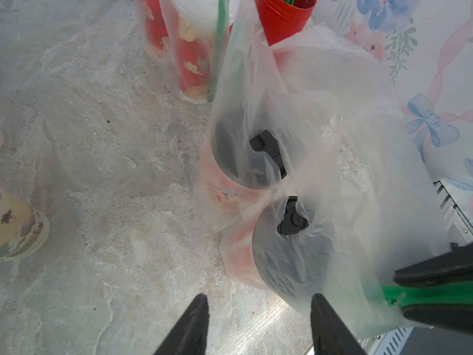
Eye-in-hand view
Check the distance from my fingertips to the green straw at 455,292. roughly 8.7 cm
